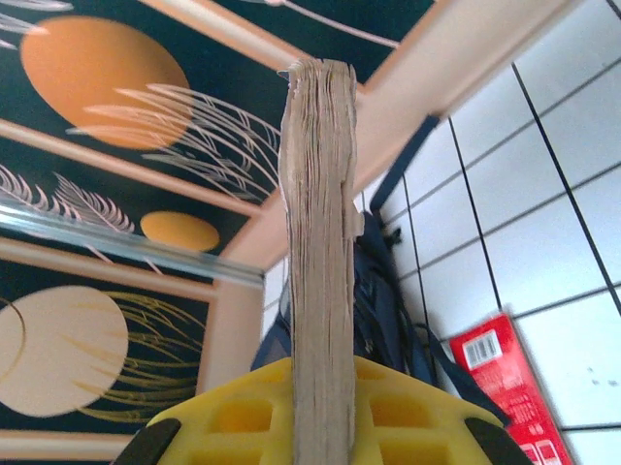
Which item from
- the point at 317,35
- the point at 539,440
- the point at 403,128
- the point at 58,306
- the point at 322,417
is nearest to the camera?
the point at 322,417

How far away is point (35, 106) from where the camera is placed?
586 mm

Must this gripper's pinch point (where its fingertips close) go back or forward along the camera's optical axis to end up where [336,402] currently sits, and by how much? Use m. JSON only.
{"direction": "back", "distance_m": 0.031}

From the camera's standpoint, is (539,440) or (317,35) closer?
(539,440)

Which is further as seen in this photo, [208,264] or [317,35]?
[208,264]

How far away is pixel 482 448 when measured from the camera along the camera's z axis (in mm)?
55

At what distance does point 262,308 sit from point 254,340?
94mm

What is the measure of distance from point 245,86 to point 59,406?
684mm

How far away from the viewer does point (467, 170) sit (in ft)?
1.583

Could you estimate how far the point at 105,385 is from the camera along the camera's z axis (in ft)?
2.538

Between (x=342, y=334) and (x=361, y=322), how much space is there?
0.434 m

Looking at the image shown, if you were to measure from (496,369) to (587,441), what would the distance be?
0.282ft

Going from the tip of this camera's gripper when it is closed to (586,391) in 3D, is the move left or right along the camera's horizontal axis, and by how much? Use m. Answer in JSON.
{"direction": "right", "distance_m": 0.221}

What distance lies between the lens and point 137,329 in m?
0.851

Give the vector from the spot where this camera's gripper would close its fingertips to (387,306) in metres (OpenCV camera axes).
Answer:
(0.092, 0.051, 0.373)

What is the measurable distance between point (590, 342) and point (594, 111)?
8.51 inches

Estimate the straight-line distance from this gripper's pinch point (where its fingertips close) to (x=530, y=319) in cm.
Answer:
34.2

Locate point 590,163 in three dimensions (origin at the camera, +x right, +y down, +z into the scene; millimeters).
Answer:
(261, -68, 353)

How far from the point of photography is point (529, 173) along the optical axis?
0.404m

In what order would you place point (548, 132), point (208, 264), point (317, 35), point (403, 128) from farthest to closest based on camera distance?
point (208, 264) > point (403, 128) > point (317, 35) > point (548, 132)

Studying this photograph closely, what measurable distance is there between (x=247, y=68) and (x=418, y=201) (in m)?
0.303

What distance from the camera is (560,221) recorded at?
1.187 ft

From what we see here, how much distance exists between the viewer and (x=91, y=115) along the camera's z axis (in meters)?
0.600

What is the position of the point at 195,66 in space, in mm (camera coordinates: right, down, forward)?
(-158, -235, 525)

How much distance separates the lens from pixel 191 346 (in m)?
0.891

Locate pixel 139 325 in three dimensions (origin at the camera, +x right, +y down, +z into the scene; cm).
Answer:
(-38.5, 19.9, 85.8)

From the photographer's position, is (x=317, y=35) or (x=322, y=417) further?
(x=317, y=35)
